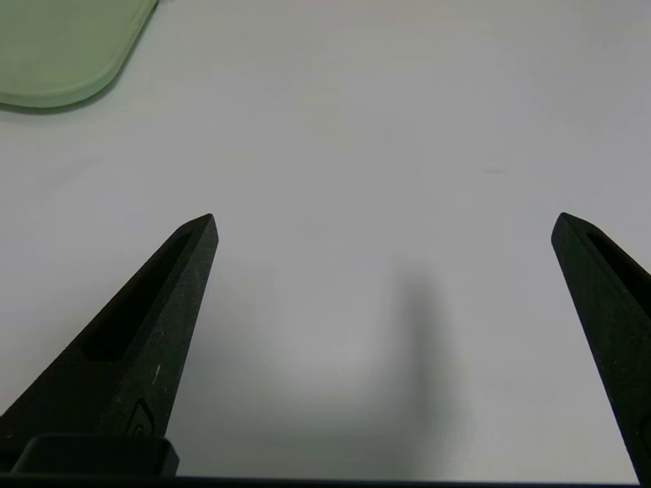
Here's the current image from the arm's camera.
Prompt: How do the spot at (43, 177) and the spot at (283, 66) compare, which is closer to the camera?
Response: The spot at (43, 177)

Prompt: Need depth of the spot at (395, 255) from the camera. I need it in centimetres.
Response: About 19.6cm

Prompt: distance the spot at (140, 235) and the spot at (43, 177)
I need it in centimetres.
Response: About 5.1cm

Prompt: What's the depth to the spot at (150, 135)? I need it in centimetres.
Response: About 21.1cm

